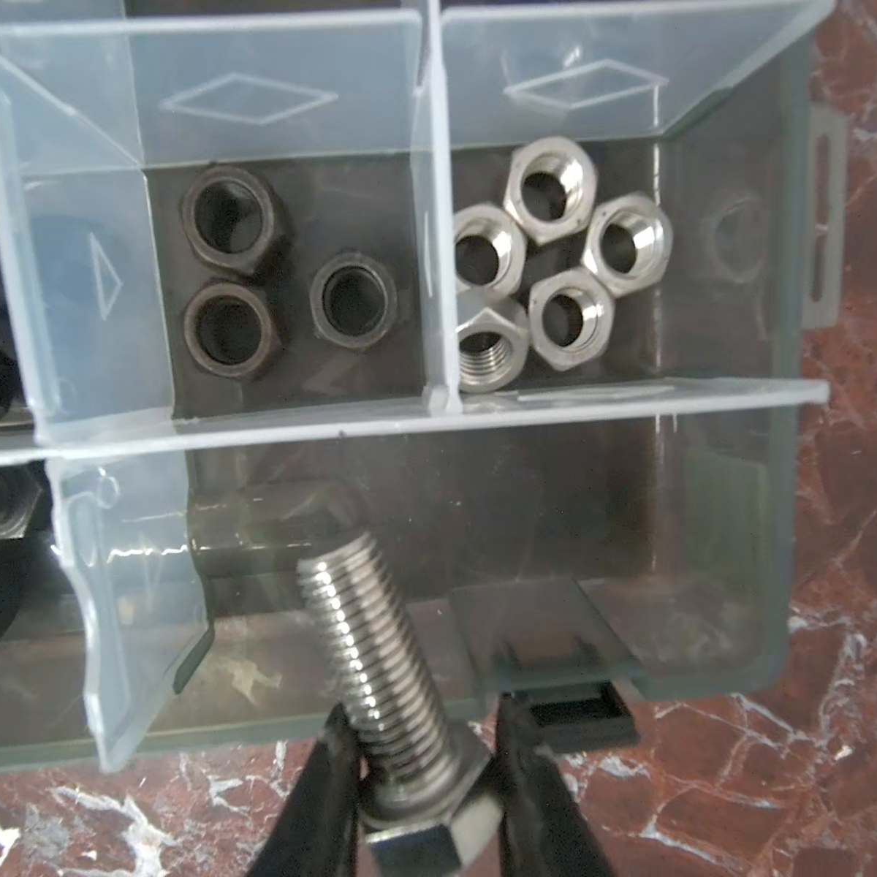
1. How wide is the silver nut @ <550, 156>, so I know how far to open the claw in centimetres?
2.6 centimeters
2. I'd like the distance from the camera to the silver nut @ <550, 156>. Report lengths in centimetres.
13.0 centimeters
